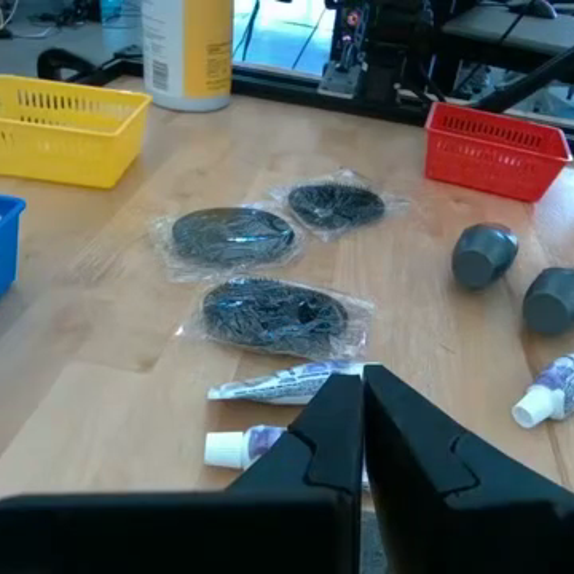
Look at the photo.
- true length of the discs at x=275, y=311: 11.6 centimetres.
